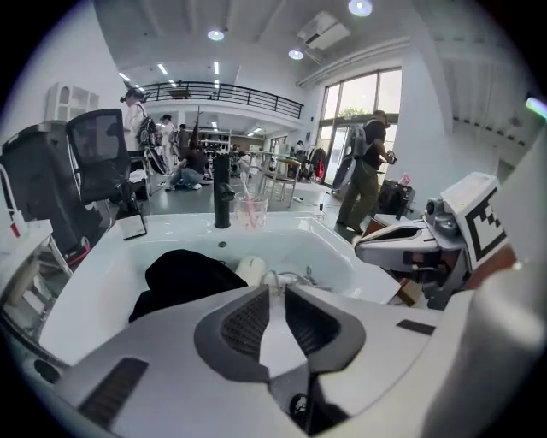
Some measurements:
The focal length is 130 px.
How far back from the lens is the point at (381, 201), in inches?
84.3 in
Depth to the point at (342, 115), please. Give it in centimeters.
342.6 cm
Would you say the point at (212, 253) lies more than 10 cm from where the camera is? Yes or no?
yes
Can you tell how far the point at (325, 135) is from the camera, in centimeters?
422.7 cm
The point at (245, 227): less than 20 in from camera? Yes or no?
yes
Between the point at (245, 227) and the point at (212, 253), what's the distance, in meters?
0.111 m
